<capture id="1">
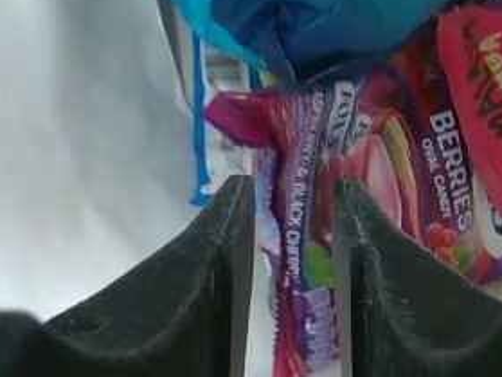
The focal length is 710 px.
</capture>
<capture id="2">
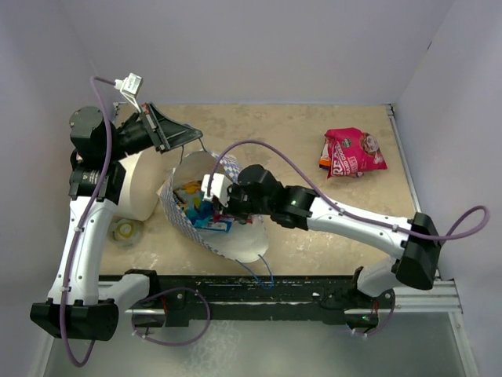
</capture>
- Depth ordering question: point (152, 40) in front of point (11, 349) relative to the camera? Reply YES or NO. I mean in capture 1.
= NO
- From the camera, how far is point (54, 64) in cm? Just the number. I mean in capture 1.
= 33.8
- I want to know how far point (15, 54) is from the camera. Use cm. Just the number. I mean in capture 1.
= 33.5
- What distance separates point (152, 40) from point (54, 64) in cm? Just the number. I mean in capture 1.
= 4.7
